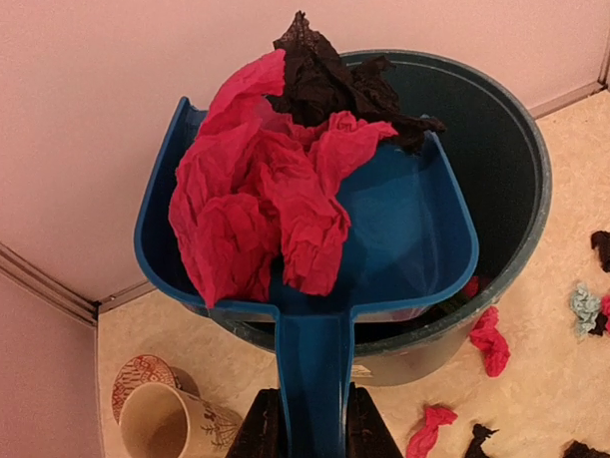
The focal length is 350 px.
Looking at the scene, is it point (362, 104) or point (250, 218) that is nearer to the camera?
point (250, 218)

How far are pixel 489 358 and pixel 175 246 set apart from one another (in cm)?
35.8

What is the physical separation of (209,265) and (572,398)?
421 millimetres

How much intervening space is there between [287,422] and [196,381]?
1.403 ft

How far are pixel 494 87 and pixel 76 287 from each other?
680mm

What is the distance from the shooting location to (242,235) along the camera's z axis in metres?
0.102

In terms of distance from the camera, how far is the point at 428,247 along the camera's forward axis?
13.2 cm

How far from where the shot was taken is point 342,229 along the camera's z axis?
0.111 metres

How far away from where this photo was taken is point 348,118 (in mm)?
132

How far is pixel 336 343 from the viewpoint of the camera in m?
0.090

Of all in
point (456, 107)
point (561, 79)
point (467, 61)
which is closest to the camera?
point (456, 107)

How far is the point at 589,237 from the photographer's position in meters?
0.377

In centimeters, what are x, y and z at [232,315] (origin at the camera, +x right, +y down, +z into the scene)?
(-2.1, 2.5, 9.9)

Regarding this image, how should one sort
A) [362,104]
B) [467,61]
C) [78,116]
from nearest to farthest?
1. [362,104]
2. [78,116]
3. [467,61]

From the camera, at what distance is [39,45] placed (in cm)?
26.2

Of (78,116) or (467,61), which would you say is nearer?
(78,116)

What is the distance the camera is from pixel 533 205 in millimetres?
159

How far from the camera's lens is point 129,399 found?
0.305 meters

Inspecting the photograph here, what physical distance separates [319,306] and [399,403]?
1.013 ft

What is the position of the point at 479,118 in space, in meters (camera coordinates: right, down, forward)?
(0.128, -0.081, 0.229)

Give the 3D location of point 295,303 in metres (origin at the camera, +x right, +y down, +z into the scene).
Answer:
(-0.003, 0.025, 0.118)

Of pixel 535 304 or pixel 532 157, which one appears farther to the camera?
pixel 535 304

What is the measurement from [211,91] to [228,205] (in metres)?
0.327
